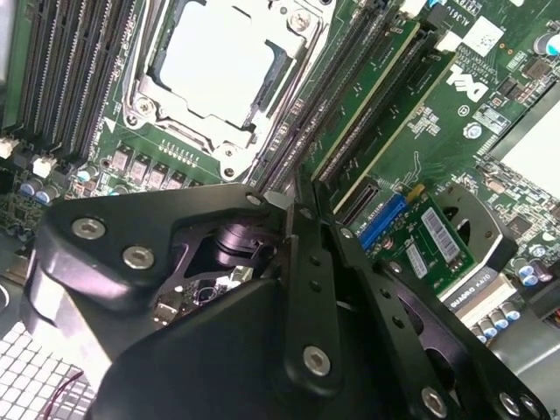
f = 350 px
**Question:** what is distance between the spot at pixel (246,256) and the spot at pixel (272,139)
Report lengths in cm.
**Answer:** 8

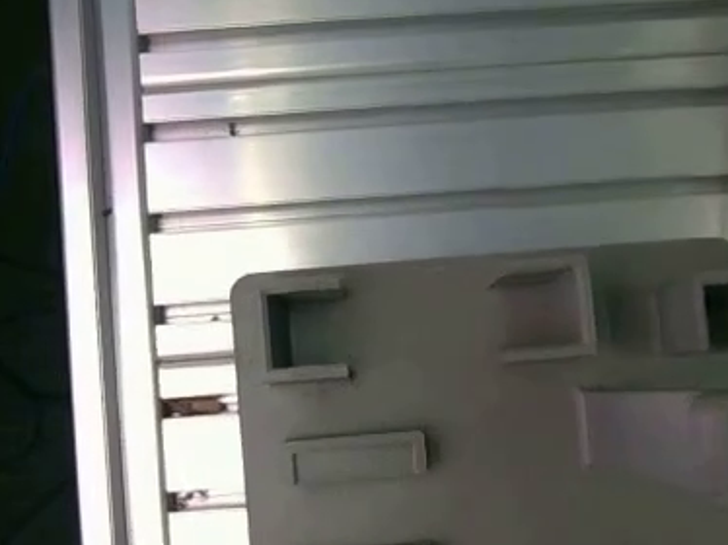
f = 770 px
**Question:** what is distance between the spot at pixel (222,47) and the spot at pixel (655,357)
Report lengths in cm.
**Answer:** 23

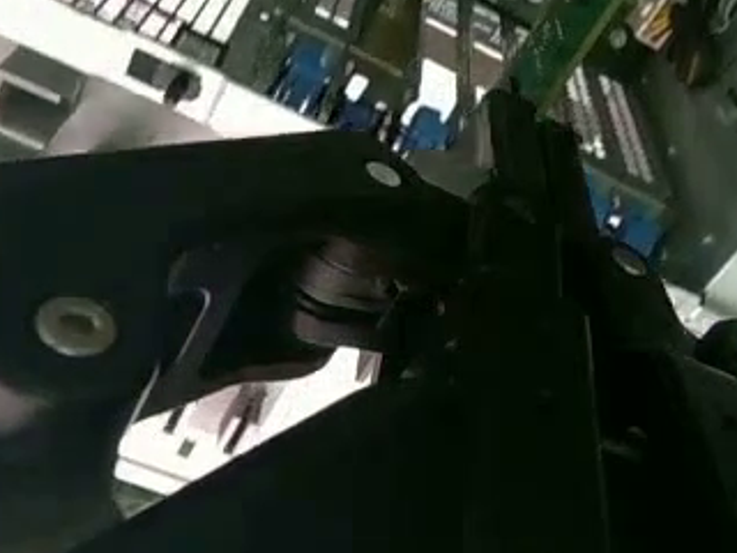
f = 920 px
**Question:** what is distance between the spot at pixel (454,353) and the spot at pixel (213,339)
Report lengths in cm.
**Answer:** 3

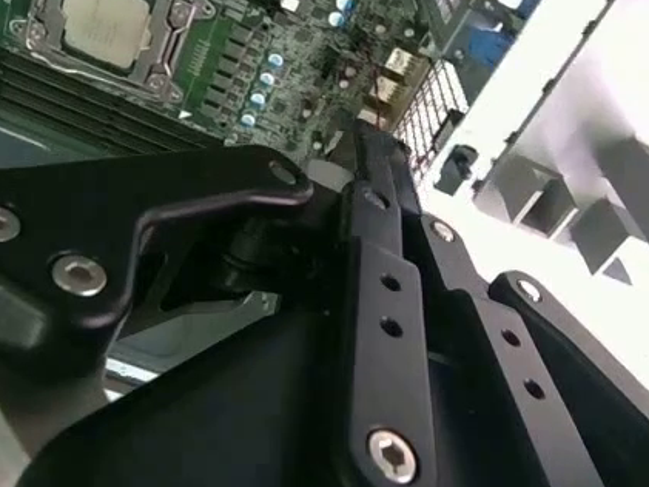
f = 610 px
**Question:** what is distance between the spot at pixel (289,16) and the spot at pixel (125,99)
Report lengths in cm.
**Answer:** 11

